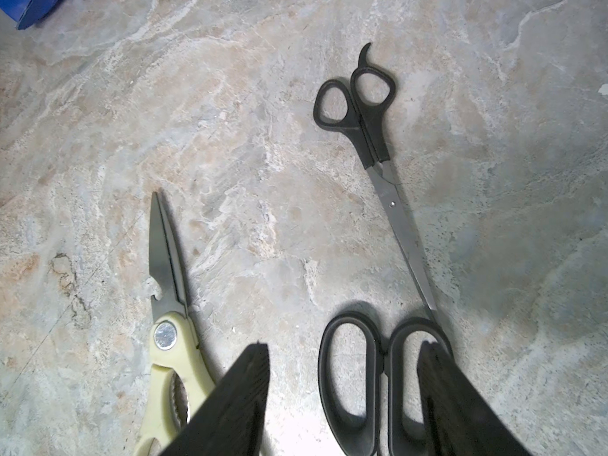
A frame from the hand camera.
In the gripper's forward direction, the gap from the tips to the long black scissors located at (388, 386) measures 3.3 cm.
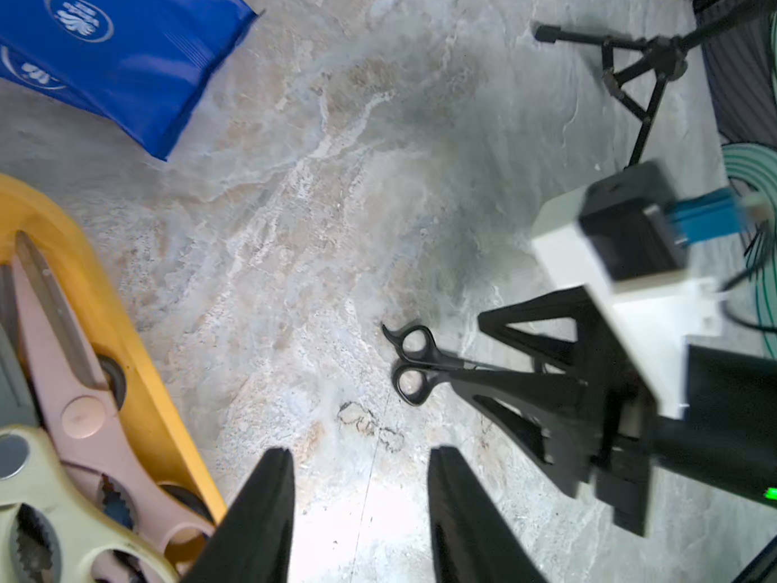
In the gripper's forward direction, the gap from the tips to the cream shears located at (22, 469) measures 3.8 cm.
